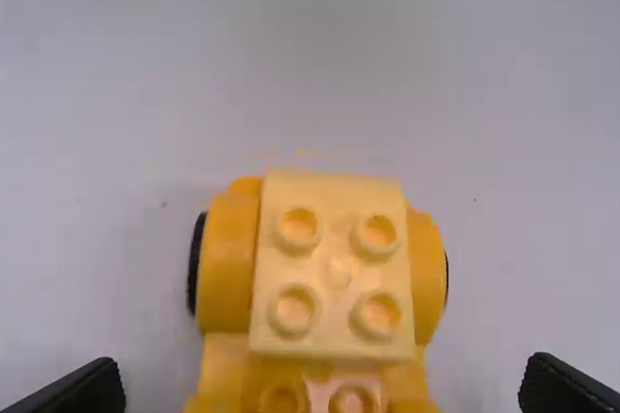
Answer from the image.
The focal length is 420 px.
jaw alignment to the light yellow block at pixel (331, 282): right by 0.2 centimetres, up by 2.7 centimetres
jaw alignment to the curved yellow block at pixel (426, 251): right by 2.3 centimetres, up by 2.8 centimetres
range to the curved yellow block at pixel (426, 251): 9.2 centimetres
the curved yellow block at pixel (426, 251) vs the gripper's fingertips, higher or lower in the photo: higher
